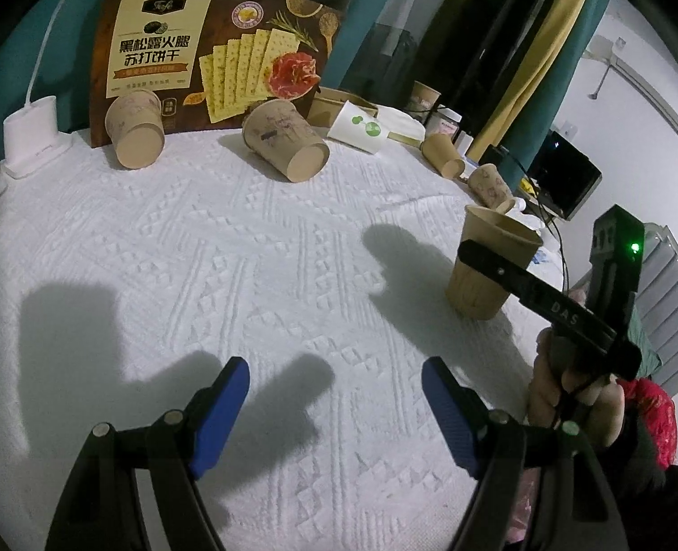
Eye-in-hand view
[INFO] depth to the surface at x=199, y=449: 6.0 cm
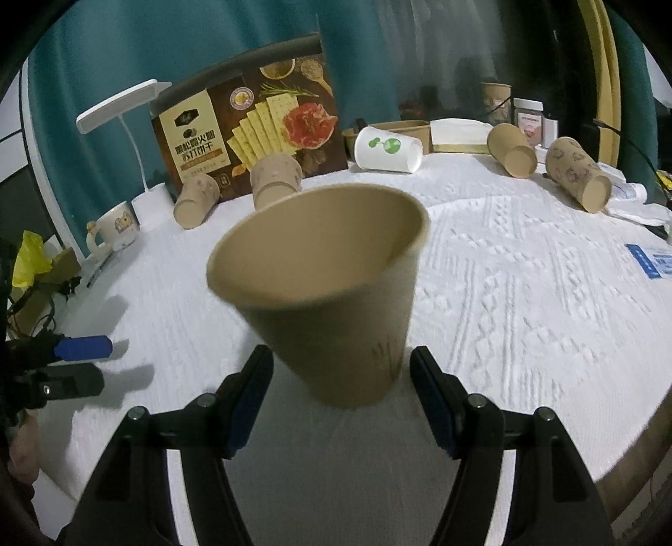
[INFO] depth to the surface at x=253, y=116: 36.5 cm
